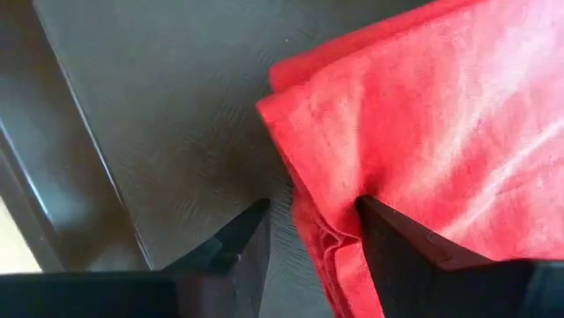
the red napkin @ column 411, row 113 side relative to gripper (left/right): right
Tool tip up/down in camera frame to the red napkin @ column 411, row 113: up
